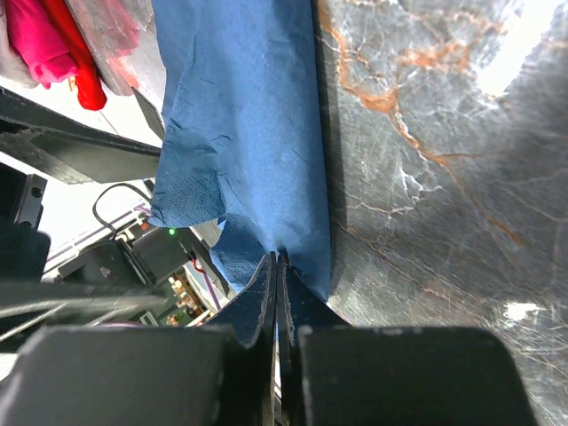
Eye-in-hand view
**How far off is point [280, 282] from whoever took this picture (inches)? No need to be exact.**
4

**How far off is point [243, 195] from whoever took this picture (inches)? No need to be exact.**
6

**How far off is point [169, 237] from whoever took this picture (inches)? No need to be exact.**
18

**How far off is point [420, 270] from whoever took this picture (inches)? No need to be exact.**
4

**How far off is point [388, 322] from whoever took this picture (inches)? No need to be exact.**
5

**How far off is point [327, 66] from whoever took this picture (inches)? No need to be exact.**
3

